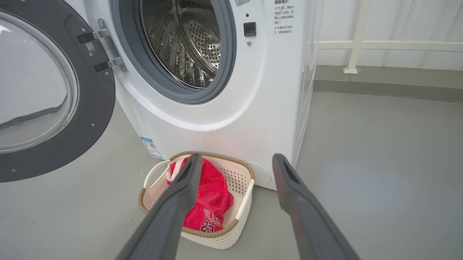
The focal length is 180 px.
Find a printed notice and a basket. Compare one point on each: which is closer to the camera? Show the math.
Printed notice: pixel (283, 15), depth ≈ 27.8 cm
Basket: pixel (235, 170), depth ≈ 56.3 cm
Compare the depths: 27.8 < 56.3
Answer: printed notice
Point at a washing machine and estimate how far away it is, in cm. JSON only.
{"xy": [201, 62], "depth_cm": 83.7}
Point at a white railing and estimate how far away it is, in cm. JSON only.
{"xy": [359, 44], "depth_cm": 102.6}
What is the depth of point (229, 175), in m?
0.593
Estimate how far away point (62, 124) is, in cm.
46.1
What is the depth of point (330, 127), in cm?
83.4
